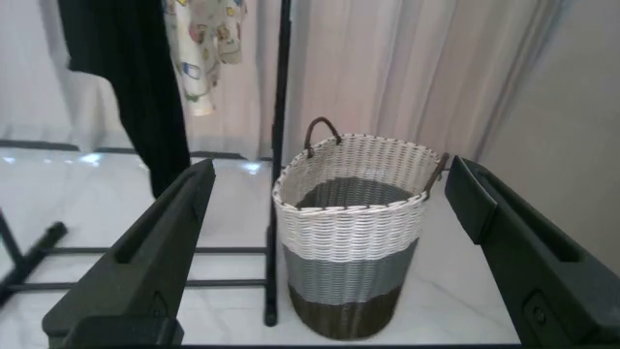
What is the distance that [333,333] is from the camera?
81.7 centimetres

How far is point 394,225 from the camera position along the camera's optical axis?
626mm

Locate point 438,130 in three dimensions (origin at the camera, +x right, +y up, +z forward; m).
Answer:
(0.713, 0.247, 1.704)

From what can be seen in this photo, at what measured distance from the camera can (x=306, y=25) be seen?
1.385m

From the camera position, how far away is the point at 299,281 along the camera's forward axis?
0.744 m

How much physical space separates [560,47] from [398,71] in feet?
2.013

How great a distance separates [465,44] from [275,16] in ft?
2.957

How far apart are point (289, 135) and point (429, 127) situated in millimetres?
760

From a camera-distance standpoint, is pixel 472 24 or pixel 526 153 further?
pixel 472 24

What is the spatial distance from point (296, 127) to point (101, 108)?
952 millimetres

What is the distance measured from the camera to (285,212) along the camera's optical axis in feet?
2.056

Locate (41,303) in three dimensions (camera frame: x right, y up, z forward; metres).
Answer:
(-0.713, -0.343, 0.831)

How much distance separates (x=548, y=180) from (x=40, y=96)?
2.171 m

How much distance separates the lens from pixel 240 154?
65.31 inches

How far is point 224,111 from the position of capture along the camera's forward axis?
1583 mm

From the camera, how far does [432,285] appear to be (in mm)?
1043

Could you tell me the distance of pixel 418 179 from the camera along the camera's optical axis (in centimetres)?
94.9

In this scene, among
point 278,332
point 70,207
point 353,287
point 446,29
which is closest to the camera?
point 353,287

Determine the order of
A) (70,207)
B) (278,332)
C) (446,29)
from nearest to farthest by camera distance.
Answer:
(278,332)
(70,207)
(446,29)

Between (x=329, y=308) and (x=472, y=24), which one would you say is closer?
(x=329, y=308)

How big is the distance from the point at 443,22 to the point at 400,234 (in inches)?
46.33

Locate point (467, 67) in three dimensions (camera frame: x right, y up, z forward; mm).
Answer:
(792, 537, 1541)

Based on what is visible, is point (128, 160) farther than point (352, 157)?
Yes
